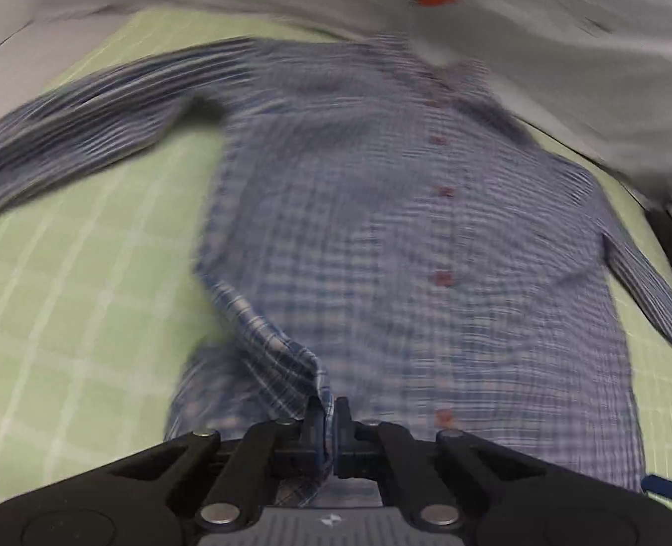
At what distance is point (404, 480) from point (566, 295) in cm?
33.4

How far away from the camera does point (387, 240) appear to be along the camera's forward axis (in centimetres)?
27.7

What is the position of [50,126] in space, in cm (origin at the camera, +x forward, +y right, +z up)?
(22.3, -23.1, 12.7)

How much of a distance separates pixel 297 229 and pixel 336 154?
3.64 inches

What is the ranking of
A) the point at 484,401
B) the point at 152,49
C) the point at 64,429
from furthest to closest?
the point at 152,49
the point at 484,401
the point at 64,429

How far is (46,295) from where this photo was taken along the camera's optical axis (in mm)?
186

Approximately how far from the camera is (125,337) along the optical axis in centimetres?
19.1

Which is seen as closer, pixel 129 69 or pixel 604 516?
pixel 604 516

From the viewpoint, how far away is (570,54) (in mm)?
468

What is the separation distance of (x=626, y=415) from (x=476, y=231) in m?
0.245

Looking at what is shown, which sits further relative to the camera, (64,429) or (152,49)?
(152,49)

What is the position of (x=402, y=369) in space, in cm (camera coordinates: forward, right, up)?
(22.2, 4.1, -5.9)

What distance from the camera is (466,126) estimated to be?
0.405 m

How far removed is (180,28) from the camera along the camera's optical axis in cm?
41.3

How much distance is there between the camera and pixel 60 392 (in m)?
0.161

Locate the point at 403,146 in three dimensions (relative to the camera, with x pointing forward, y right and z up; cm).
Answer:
(34.9, 6.5, 12.5)

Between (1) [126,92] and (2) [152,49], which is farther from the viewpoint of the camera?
(2) [152,49]

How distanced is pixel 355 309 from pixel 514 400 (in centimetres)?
13.3

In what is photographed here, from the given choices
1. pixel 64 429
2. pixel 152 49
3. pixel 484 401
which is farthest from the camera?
pixel 152 49

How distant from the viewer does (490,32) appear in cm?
46.9

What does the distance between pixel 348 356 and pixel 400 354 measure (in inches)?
1.39

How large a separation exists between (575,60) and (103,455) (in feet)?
2.583

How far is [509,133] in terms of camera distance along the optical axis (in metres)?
0.450
